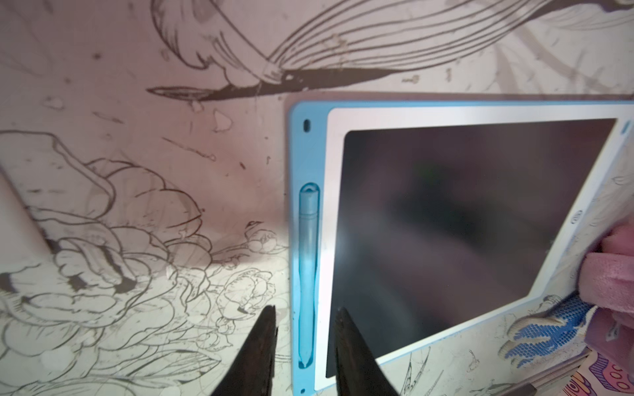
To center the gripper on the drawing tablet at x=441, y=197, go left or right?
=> Right.
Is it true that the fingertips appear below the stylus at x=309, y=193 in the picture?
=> Yes.
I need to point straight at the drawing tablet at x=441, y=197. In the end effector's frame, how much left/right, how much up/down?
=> 81 millimetres right / 26 millimetres up.
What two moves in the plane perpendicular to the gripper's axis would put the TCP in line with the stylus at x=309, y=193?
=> 1 millimetre right / 42 millimetres up.
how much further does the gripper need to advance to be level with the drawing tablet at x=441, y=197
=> 56 millimetres.
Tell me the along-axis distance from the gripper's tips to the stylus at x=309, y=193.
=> 29 millimetres.
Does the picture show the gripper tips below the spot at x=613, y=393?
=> No.
